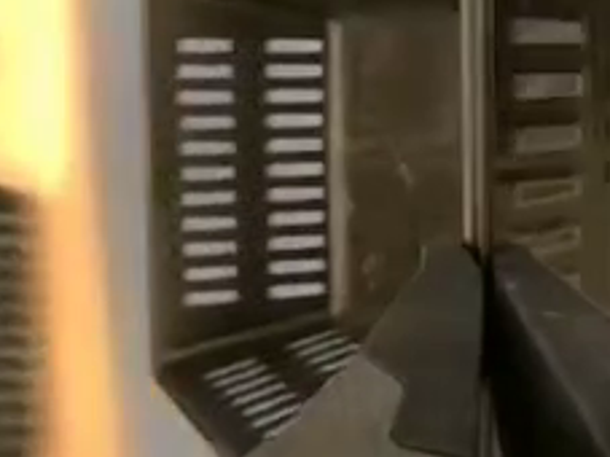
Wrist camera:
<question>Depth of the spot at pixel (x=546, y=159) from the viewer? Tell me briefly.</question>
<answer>Estimated at 124 millimetres.</answer>
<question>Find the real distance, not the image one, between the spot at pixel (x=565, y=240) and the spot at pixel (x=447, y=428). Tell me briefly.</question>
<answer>Around 72 millimetres, point to point.</answer>
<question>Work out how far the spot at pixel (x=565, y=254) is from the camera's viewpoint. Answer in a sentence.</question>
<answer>It's about 128 millimetres away.</answer>
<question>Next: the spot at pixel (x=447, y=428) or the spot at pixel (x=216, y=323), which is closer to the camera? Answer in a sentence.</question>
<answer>I'd say the spot at pixel (x=447, y=428).</answer>
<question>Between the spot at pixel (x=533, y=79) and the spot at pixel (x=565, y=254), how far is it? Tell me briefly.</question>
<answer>Roughly 27 millimetres in a straight line.</answer>
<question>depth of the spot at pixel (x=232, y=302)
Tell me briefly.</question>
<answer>Close to 201 millimetres.</answer>
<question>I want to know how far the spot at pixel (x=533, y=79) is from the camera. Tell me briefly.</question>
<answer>About 122 millimetres from the camera.</answer>
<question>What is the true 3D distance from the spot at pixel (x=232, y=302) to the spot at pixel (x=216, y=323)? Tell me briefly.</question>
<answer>6 millimetres or so.</answer>
